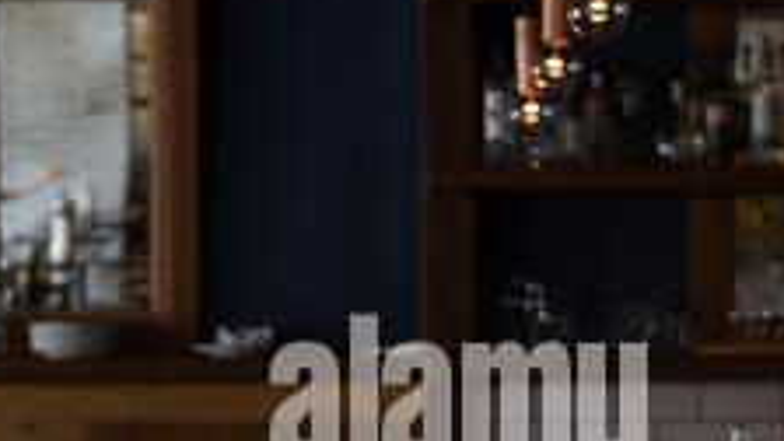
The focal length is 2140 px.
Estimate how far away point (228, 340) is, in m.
5.541
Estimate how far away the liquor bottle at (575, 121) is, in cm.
559.0
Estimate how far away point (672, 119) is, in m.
5.660
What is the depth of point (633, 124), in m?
5.664
